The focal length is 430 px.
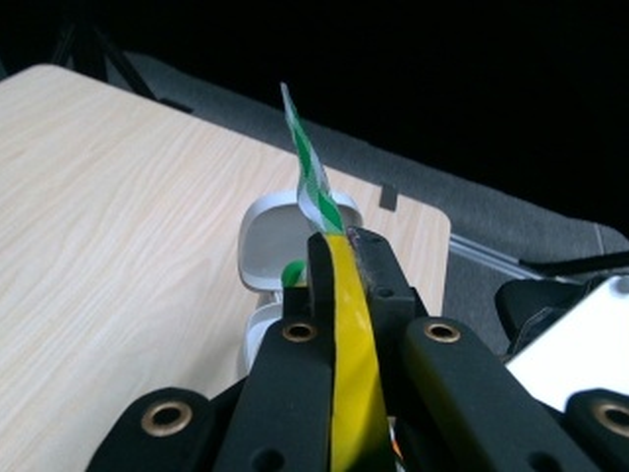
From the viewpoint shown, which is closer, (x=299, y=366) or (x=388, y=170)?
(x=299, y=366)

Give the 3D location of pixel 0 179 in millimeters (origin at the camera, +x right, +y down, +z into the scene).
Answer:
(-319, -57, 425)

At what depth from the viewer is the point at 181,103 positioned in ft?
5.250

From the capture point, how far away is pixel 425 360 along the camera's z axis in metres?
0.066

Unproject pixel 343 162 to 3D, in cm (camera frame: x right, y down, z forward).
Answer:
(10.8, -28.1, 163.1)

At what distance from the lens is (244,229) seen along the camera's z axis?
0.244 metres

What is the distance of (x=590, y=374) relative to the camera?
136 millimetres

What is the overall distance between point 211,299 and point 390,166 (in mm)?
1397

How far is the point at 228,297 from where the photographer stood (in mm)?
394

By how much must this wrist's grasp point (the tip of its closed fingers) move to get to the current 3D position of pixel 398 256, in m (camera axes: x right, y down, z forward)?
(0.086, 0.016, 0.368)

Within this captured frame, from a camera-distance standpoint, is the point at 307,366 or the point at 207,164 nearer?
the point at 307,366

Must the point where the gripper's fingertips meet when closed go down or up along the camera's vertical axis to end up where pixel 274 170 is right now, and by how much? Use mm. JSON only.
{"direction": "up", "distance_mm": 90}

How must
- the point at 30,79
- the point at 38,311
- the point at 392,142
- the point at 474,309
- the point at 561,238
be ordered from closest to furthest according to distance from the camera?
the point at 38,311, the point at 30,79, the point at 474,309, the point at 392,142, the point at 561,238

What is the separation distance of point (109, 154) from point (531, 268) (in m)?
1.397

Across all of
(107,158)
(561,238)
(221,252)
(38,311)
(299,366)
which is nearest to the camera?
(299,366)

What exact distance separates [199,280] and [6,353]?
0.516 feet

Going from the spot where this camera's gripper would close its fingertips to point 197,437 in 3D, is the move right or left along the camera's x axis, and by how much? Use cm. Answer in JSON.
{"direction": "left", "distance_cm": 2.2}

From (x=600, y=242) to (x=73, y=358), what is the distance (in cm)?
189.4

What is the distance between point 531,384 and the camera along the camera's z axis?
5.26 inches

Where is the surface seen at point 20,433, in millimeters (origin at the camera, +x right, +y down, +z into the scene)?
(-199, 134, 283)

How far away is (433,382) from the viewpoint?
0.203 feet

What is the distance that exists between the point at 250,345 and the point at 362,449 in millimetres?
208

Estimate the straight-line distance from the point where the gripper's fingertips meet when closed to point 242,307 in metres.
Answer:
0.292

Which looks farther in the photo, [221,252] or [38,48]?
[38,48]

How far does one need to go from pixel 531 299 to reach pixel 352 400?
1.502 feet

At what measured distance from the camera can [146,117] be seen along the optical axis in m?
0.548

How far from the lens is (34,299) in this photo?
13.75 inches
